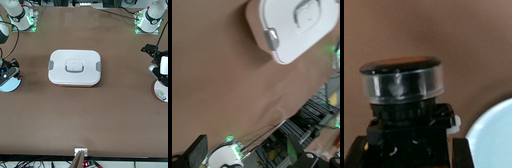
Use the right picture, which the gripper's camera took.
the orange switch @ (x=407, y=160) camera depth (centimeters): 14.3
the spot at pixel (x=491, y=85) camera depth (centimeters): 38.9
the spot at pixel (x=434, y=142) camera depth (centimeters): 14.2
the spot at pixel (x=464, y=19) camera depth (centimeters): 37.0
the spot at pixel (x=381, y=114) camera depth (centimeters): 14.5
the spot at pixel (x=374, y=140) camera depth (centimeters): 14.5
